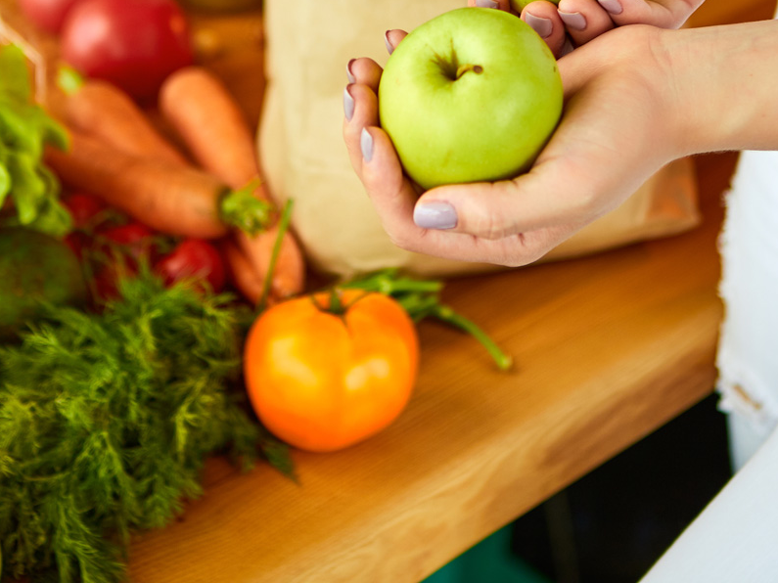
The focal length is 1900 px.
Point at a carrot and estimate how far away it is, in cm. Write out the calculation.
Pixel: (233, 166)
Edges: (184, 68), (284, 297)
Size in pixels = √((284 - 184)² + (297 - 68)²) = 250 px
True size ≈ 13.5 cm
Distance = focal length × true size / size in pixels = 1900 × 13.5 / 250 = 102.6 cm
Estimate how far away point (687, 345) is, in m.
0.950
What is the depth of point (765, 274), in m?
0.917
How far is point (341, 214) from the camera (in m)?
0.939
